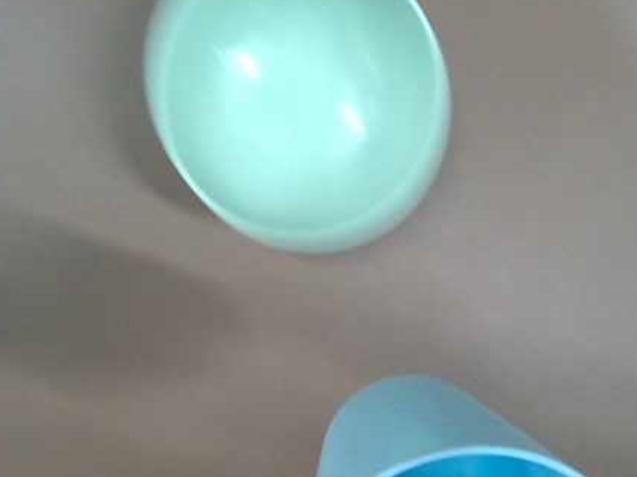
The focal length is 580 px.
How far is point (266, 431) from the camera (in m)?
0.35
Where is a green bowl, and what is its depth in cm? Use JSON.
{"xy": [298, 101], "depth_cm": 30.5}
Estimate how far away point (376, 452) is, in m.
0.14
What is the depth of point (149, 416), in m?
0.33
